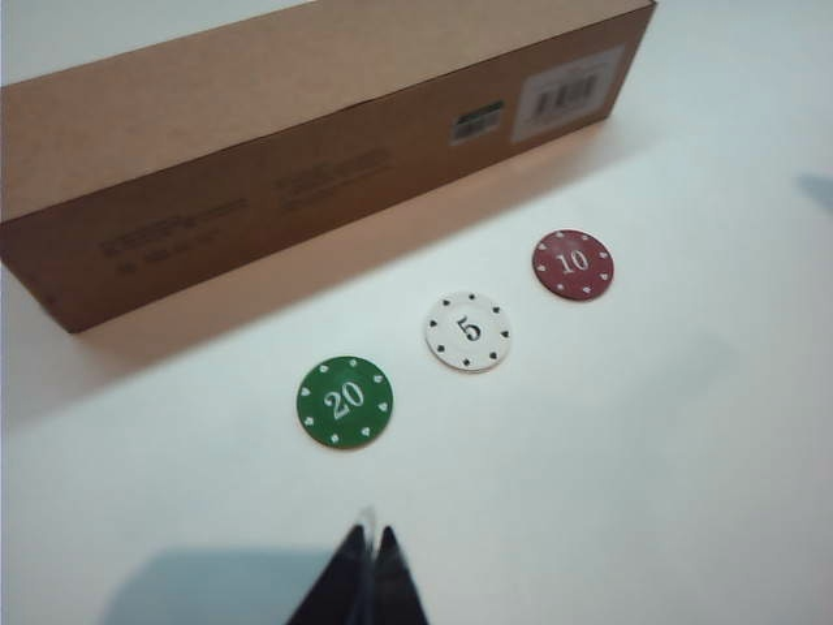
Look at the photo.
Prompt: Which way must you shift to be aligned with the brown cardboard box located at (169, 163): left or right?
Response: Pretty sure it's left.

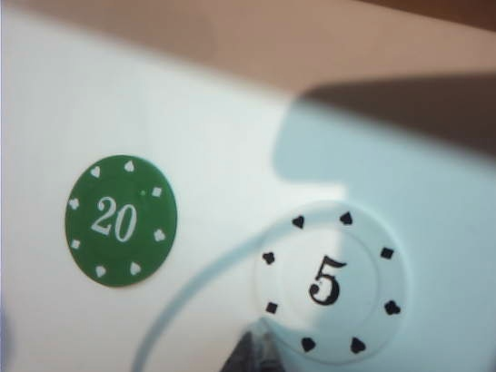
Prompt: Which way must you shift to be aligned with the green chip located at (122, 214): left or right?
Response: Pretty sure it's left.

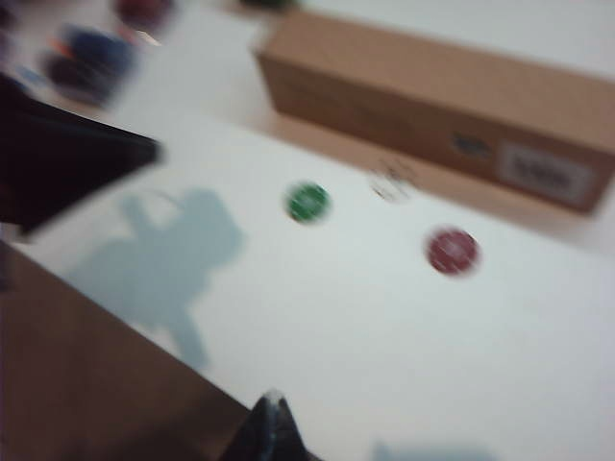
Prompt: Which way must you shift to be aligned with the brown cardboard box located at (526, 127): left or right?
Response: Pretty sure it's right.

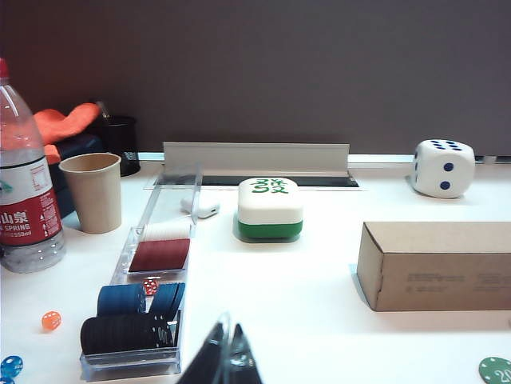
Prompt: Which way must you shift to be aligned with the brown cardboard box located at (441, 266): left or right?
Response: Pretty sure it's right.

